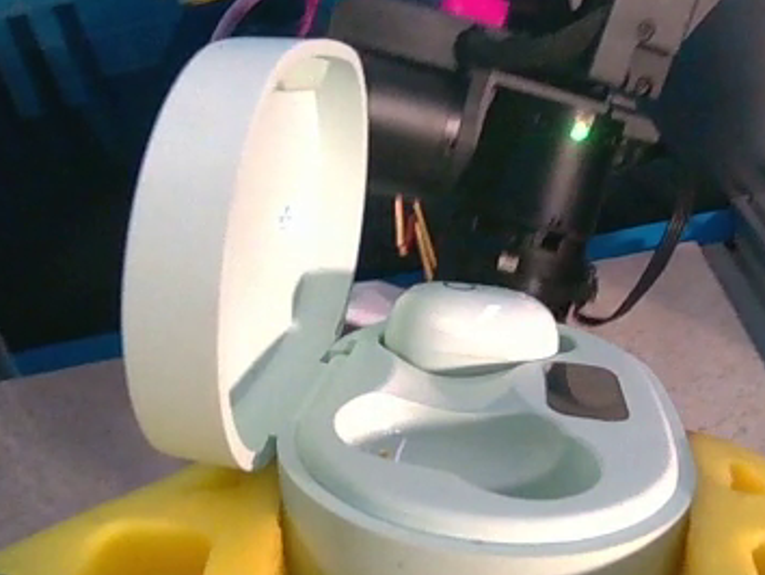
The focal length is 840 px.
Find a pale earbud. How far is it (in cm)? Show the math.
Pixel: (467, 325)
Edges: (385, 327), (556, 327)
Span in pixels = 556 − 385 = 171 px
True span ≈ 1.9 cm
Depth = focal length × true span ÷ span in pixels = 840 × 1.9 ÷ 171 = 9.3 cm
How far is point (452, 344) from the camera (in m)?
0.088
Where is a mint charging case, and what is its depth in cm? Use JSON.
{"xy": [495, 502], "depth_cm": 6.6}
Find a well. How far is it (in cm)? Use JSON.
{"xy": [474, 452], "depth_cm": 7.9}
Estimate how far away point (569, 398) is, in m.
0.083
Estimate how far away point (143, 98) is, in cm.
72.6
